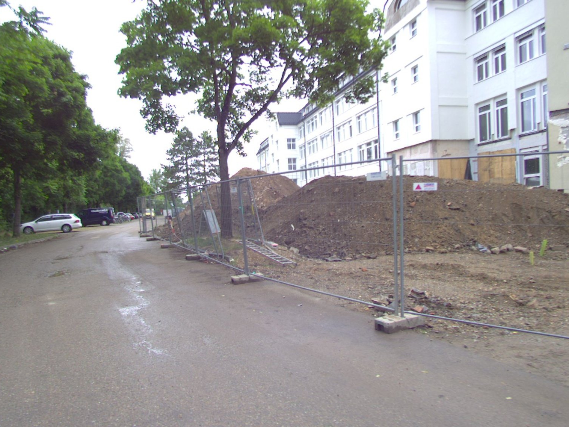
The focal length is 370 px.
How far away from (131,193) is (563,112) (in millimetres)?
73029

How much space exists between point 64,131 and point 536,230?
19670mm

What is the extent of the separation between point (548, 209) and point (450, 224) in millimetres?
2939

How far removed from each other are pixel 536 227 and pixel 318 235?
6.08 m

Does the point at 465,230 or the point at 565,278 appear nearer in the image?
the point at 565,278

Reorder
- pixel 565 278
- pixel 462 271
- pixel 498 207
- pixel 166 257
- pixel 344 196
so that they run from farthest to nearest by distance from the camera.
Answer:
pixel 344 196 → pixel 498 207 → pixel 166 257 → pixel 462 271 → pixel 565 278

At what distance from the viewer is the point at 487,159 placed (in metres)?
30.4

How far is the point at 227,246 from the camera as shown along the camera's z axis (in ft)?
35.6

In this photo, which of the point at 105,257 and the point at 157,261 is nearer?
the point at 157,261

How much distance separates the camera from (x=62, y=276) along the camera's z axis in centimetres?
820

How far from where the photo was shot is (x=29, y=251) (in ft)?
45.2

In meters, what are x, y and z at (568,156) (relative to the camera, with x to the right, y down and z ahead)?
(13.84, -2.73, 19.25)

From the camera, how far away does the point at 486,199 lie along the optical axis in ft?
39.3

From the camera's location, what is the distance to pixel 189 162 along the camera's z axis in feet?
235

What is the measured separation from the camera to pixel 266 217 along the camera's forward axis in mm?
15813

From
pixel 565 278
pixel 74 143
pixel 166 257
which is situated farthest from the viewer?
pixel 74 143

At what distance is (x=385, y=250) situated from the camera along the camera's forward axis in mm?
10120

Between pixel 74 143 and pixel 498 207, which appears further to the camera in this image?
pixel 74 143

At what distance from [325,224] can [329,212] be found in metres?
0.72

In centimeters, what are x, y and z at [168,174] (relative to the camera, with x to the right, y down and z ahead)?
(-2239, -728, 7059)

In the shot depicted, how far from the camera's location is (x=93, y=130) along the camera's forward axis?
72.5ft

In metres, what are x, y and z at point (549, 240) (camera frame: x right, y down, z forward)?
(6.05, 0.60, 9.01)

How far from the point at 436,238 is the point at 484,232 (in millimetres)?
1401
